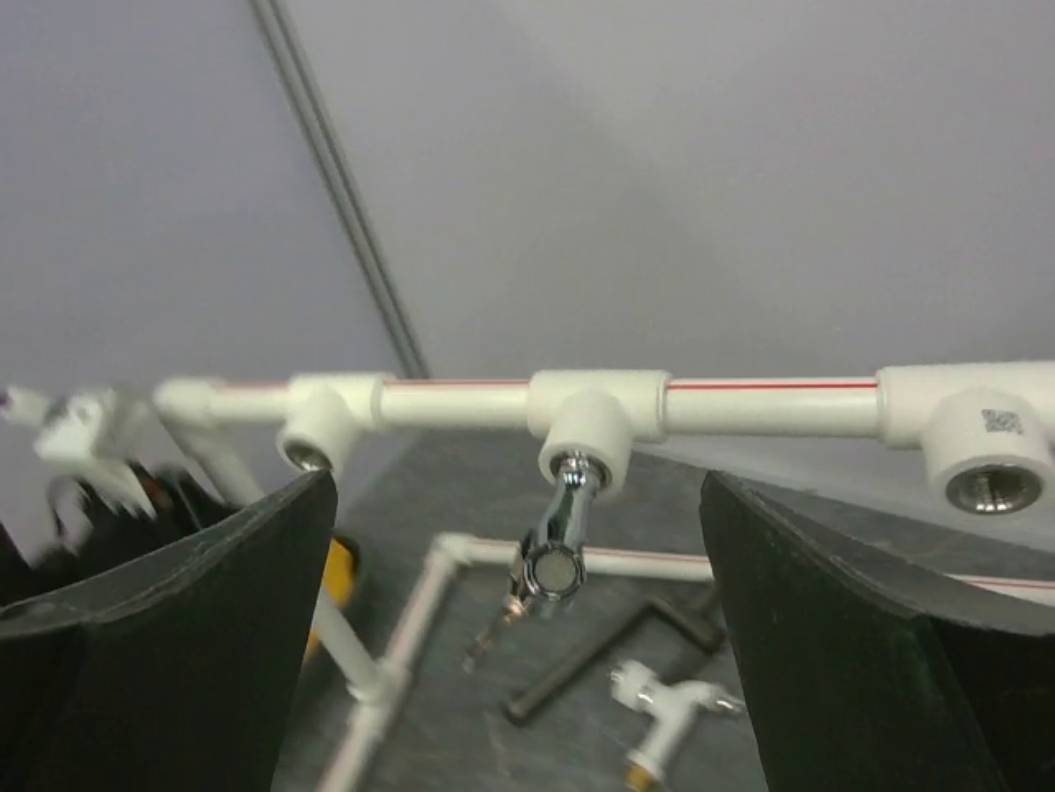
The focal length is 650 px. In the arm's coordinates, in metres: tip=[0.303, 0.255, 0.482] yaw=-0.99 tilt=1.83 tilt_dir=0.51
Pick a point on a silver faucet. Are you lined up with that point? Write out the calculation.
Silver faucet: at (557, 537)
Going straight down, the gripper lands: below the picture
Gap right in the picture ≈ -0.006 m
Gap up in the picture ≈ 0.064 m
Picture right, in the arm's axes = (cos(yaw), sin(yaw)) = (cos(-0.99), sin(-0.99)) = (0.549, -0.836)
Picture up, in the arm's axes = (-sin(yaw), cos(yaw)) = (0.836, 0.549)
Move = gap right · picture right + gap up · picture up = -0.006 · (0.549, -0.836) + 0.064 · (0.836, 0.549) = (0.050, 0.040) m
Goal = tip + move = (0.303, 0.255) + (0.050, 0.040) = (0.353, 0.295) m
Length of the move = √(0.050² + 0.040²) = 0.064 m
Lined up (within 0.02 m)? 0.064 ≥ 0.02, so no
